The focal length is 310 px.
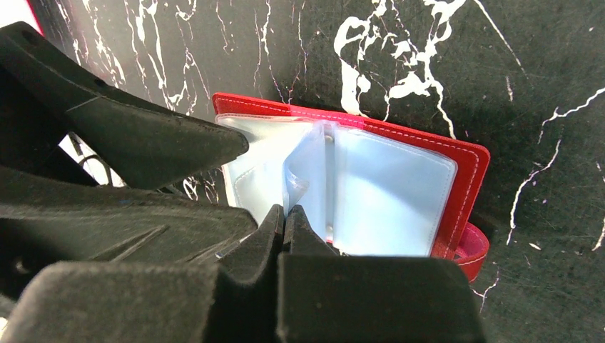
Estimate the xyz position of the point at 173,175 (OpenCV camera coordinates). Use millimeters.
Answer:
(-75, 0, 178)

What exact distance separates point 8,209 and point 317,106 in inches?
5.54

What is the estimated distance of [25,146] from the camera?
0.434ft

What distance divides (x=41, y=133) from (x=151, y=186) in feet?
0.186

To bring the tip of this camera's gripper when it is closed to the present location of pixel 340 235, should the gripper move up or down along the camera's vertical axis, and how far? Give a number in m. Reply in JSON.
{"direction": "down", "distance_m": 0.022}

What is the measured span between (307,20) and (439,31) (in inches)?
2.69

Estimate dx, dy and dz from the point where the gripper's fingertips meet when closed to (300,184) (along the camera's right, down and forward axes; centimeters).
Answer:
(0.7, -1.3, 0.9)

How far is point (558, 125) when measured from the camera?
112 millimetres

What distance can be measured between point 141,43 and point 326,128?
0.219 m

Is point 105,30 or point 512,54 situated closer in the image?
point 512,54

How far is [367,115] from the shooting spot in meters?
0.162

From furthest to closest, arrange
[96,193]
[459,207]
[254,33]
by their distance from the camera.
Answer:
[254,33] > [459,207] > [96,193]

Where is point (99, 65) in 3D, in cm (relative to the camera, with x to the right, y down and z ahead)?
(-24.8, -13.3, 37.3)

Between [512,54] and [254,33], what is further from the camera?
[254,33]

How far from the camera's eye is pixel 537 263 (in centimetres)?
13.8

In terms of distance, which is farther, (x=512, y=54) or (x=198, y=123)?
(x=198, y=123)

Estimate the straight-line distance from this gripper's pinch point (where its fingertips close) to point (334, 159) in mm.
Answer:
47

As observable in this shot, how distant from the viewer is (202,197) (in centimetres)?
34.1

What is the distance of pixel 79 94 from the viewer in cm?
14.3

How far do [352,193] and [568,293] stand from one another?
108 millimetres

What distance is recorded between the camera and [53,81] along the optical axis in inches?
5.45

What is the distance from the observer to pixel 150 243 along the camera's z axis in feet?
0.407

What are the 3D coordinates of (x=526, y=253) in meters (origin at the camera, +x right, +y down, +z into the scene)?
(0.102, 0.036, 0.139)

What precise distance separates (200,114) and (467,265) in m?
0.230

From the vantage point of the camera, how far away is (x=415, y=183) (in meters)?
0.151

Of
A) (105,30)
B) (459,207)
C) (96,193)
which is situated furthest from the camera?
(105,30)

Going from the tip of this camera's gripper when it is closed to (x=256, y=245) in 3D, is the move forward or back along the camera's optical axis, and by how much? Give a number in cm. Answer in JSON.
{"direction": "back", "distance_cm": 5.8}
